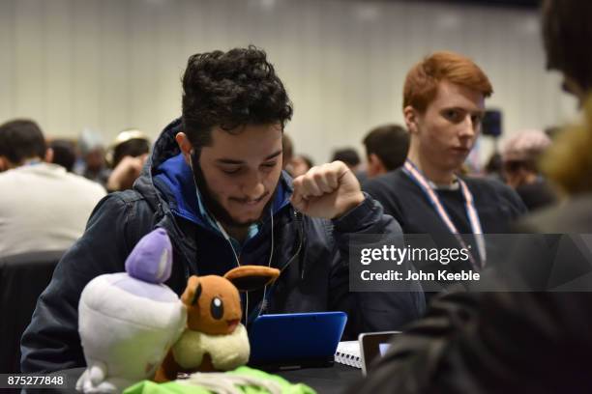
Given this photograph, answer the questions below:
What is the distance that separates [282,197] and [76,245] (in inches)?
19.1

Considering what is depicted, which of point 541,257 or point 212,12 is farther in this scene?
point 212,12

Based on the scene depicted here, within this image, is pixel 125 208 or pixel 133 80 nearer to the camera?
pixel 125 208

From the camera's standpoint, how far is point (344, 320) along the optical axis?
144cm

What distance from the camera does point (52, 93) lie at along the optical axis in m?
10.2

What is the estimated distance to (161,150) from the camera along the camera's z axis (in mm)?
1820

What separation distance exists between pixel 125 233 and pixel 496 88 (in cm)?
1169

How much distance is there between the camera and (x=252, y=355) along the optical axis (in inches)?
54.7

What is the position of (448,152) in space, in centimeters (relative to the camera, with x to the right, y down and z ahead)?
(58, -17, 292)

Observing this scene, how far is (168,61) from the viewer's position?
10.7 metres

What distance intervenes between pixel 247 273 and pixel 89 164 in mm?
7432

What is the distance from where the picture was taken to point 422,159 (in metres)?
2.99

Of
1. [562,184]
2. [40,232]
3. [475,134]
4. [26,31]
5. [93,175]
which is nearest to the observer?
[562,184]

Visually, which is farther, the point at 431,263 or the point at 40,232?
the point at 40,232

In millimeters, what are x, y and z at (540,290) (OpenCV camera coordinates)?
(207, 79, 653)

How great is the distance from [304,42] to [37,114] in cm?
393

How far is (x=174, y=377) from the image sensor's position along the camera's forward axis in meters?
1.17

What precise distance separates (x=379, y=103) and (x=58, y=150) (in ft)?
24.7

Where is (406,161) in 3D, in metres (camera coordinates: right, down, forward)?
(0.43, -0.14, 2.99)

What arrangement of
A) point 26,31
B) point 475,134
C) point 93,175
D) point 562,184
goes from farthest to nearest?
point 26,31
point 93,175
point 475,134
point 562,184

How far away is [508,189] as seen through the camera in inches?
120

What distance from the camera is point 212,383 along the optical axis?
3.43 ft

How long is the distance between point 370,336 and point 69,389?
51 centimetres
